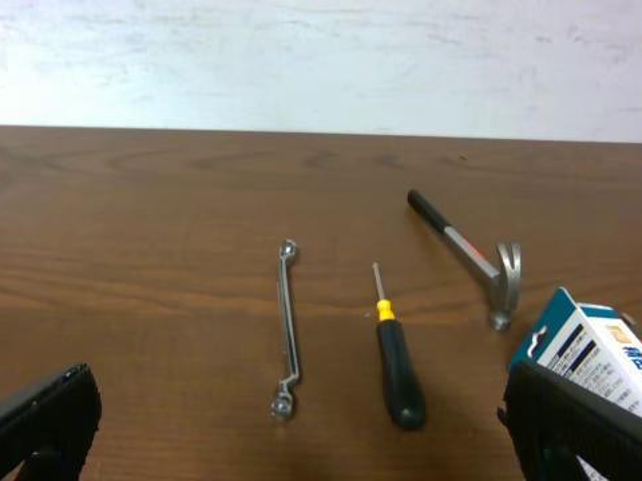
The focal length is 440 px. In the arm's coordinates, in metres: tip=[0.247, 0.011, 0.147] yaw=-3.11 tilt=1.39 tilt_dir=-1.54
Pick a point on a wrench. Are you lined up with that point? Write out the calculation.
Wrench: at (290, 328)
Spot straight below the gripper: below the image
Offset right in the image ~ -0.004 m
Offset up in the image ~ 0.161 m
Image right, in the arm's axes = (cos(yaw), sin(yaw)) = (cos(-3.11), sin(-3.11)) = (-1.000, -0.032)
Image up, in the arm's axes = (-sin(yaw), cos(yaw)) = (0.032, -1.000)
Move = offset right * image right + offset up * image up = -0.004 * (-1.000, -0.032) + 0.161 * (0.032, -1.000) = (0.009, -0.161) m
New position = tip + move = (0.247, 0.011) + (0.009, -0.161) = (0.256, -0.150) m
Length of the move = sqrt(0.009**2 + (-0.161)**2) = 0.161 m
Lined up (within 0.02 m)? 0.161 >= 0.02, so no
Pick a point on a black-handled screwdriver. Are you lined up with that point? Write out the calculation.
Black-handled screwdriver: at (393, 361)
Spot straight below the gripper: below the image
Offset right in the image ~ 0.062 m
Offset up in the image ~ 0.122 m
Image right, in the arm's axes = (cos(yaw), sin(yaw)) = (cos(-3.11), sin(-3.11)) = (-1.000, -0.032)
Image up, in the arm's axes = (-sin(yaw), cos(yaw)) = (0.032, -1.000)
Move = offset right * image right + offset up * image up = 0.062 * (-1.000, -0.032) + 0.122 * (0.032, -1.000) = (-0.058, -0.124) m
New position = tip + move = (0.247, 0.011) + (-0.058, -0.124) = (0.189, -0.113) m
Length of the move = sqrt((-0.058)**2 + (-0.124)**2) = 0.137 m
Lined up (within 0.02 m)? 0.137 >= 0.02, so no
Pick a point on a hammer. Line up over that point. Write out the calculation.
Hammer: at (468, 254)
Spot straight below the gripper: below the image
Offset right in the image ~ 0.145 m
Offset up in the image ~ 0.235 m
Image right, in the arm's axes = (cos(yaw), sin(yaw)) = (cos(-3.11), sin(-3.11)) = (-1.000, -0.032)
Image up, in the arm's axes = (-sin(yaw), cos(yaw)) = (0.032, -1.000)
Move = offset right * image right + offset up * image up = 0.145 * (-1.000, -0.032) + 0.235 * (0.032, -1.000) = (-0.137, -0.240) m
New position = tip + move = (0.247, 0.011) + (-0.137, -0.240) = (0.110, -0.229) m
Length of the move = sqrt((-0.137)**2 + (-0.240)**2) = 0.276 m
Lined up already (within 0.02 m)? 0.276 >= 0.02, so no
